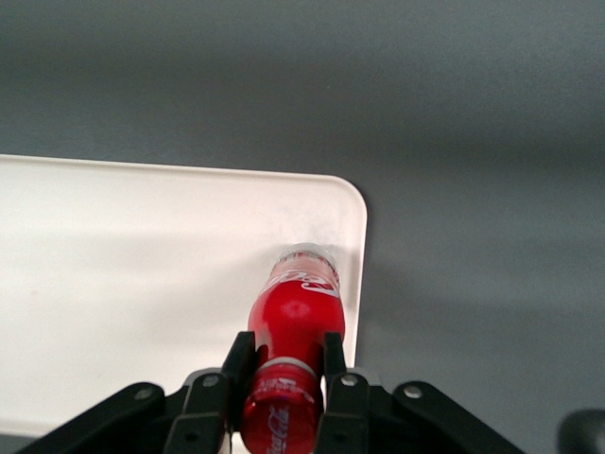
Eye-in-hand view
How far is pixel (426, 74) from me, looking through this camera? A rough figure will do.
12 in
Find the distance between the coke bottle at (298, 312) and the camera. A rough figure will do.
7 in
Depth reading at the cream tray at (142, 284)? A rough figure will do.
13 in
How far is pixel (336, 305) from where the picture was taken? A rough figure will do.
7 in
